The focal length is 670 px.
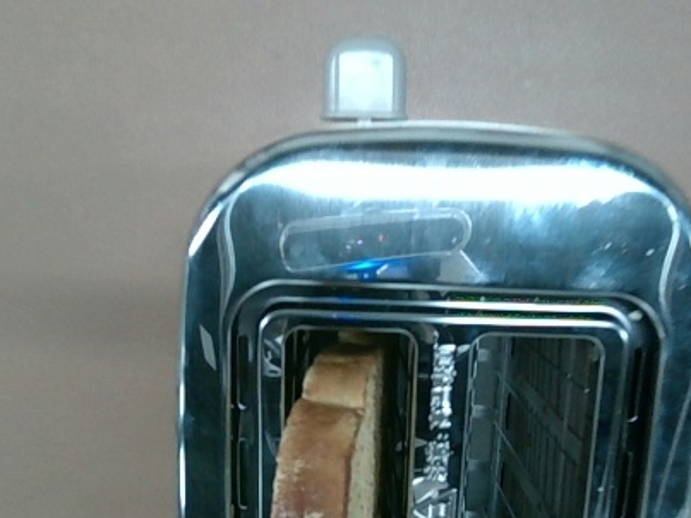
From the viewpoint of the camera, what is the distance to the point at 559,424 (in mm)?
217

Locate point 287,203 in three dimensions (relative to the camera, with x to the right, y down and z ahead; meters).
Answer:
(-0.015, -0.014, 0.178)

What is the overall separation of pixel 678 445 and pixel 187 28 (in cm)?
29.9

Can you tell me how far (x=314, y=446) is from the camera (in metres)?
0.145

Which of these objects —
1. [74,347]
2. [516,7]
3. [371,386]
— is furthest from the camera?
[74,347]

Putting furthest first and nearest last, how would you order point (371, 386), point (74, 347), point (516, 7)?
point (74, 347) > point (516, 7) > point (371, 386)

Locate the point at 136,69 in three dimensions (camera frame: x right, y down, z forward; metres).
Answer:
(-0.109, -0.098, 0.357)

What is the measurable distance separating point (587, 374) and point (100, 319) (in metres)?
0.275

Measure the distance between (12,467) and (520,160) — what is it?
1.149 ft

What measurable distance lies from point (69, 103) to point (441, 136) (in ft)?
0.829

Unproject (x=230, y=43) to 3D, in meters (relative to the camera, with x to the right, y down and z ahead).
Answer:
(-0.059, -0.110, 0.354)

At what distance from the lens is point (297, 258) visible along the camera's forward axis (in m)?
0.179

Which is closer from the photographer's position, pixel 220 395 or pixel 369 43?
pixel 220 395

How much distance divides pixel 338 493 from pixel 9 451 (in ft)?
1.041

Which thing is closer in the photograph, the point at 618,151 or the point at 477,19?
the point at 618,151

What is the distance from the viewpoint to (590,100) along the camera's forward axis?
352mm

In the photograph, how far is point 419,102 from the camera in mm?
355

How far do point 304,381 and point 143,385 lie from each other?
0.763ft

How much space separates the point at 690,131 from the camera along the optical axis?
1.154ft

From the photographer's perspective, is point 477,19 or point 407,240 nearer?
point 407,240

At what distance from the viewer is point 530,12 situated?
1.143ft

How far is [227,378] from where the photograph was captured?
0.599ft

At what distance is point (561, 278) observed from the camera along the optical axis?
0.177m
